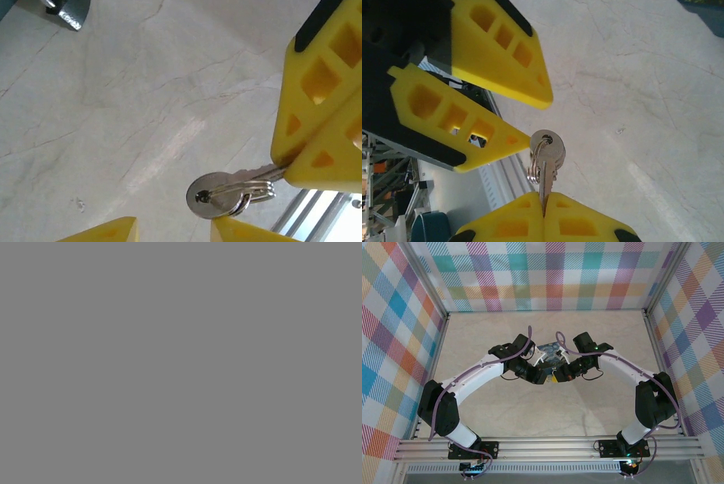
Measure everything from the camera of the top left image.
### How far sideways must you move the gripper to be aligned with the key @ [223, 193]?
right: 0.6 in

